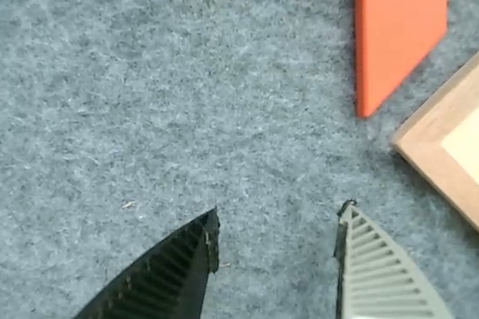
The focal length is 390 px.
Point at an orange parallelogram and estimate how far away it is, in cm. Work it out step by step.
Location: (398, 18)
Edge pixels: (355, 37), (442, 37)
Apparent size = 442 - 355 = 87 px
True size ≈ 2.5 cm
Depth = focal length × true size / apparent size = 390 × 2.5 / 87 = 11.2 cm
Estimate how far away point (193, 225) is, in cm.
12.0
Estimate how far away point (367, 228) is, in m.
0.11
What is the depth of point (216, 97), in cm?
13.2
